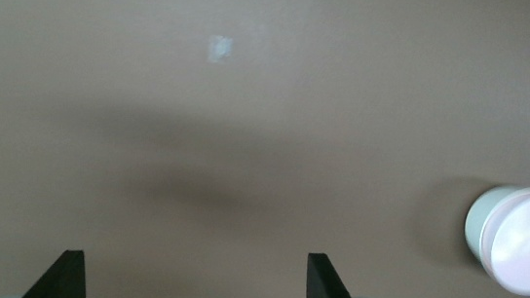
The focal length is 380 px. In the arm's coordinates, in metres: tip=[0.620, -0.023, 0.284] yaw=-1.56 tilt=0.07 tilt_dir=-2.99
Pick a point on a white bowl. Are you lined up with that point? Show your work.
White bowl: pixel (482, 219)
Going straight down, the gripper lands at: (210, 129)
Offset right in the image ≈ 0.317 m
Offset up in the image ≈ -0.109 m
Image right, in the arm's axes = (cos(yaw), sin(yaw)) = (cos(-1.56), sin(-1.56)) = (0.011, -1.000)
Image up, in the arm's axes = (-sin(yaw), cos(yaw)) = (1.000, 0.011)
Move = offset right × image right + offset up × image up = 0.317 × (0.011, -1.000) + (-0.109) × (1.000, 0.011) = (-0.106, -0.318) m
Goal = tip + move = (0.620, -0.023) + (-0.106, -0.318) = (0.514, -0.341) m
Distance to move = √((-0.106)² + (-0.318)²) = 0.335 m
Lined up (within 0.02 m)? 0.335 ≥ 0.02, so no
